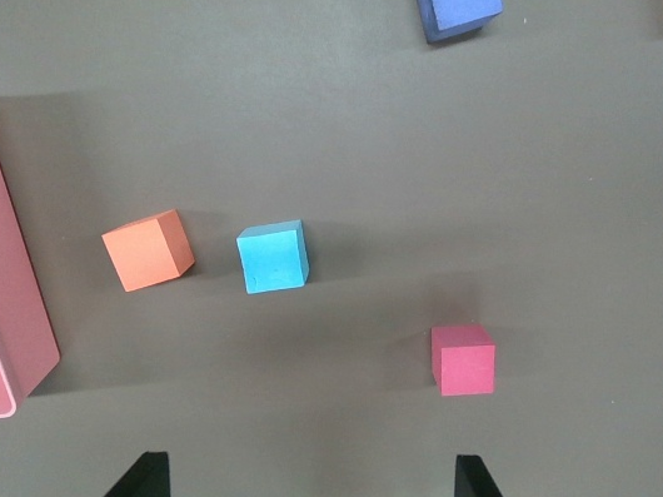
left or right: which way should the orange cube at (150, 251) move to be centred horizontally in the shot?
right
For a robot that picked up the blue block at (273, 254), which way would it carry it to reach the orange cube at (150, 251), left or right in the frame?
left
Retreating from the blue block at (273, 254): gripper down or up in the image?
down
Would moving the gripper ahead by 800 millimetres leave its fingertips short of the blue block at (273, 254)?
no
